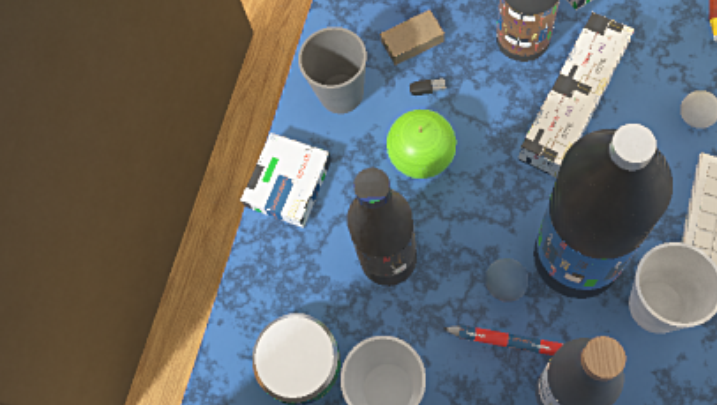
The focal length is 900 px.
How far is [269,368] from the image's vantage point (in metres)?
0.898

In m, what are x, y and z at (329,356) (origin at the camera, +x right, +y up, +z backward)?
(-0.029, -0.148, -0.896)

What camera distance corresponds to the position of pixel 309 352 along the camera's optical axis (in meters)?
0.899

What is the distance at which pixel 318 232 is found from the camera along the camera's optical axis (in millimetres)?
973

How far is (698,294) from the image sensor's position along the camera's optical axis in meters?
0.872

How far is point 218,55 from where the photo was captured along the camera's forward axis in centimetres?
161.3

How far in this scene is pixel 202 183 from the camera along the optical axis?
168.9 centimetres

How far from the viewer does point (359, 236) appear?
0.812m

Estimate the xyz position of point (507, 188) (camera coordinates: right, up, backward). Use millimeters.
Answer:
(159, 16, -969)

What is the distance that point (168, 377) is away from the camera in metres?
1.582

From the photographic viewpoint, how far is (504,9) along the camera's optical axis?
3.072 feet
